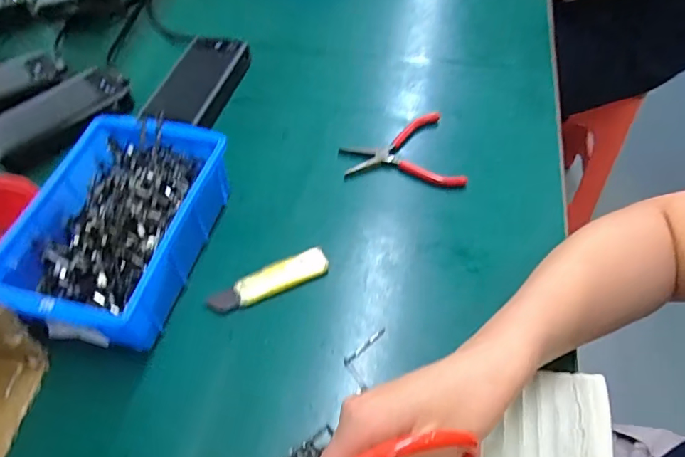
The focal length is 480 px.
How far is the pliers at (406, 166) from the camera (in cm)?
49.0
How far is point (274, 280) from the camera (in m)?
0.408
